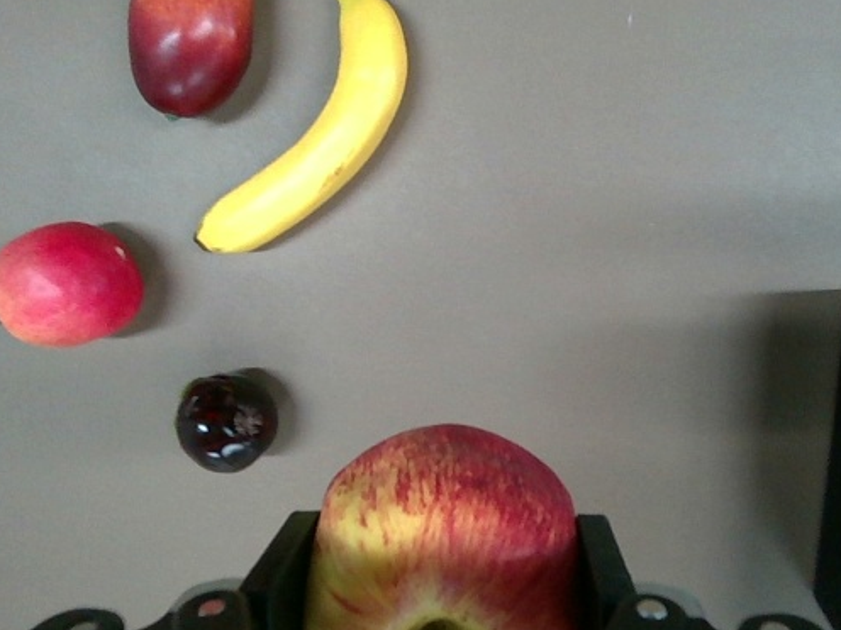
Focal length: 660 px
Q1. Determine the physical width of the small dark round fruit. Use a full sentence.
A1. Edge to edge, the small dark round fruit spans 60 mm.

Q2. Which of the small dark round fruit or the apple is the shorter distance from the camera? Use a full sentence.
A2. Looking at the small dark round fruit and the apple, what sits nearer the lens is the apple.

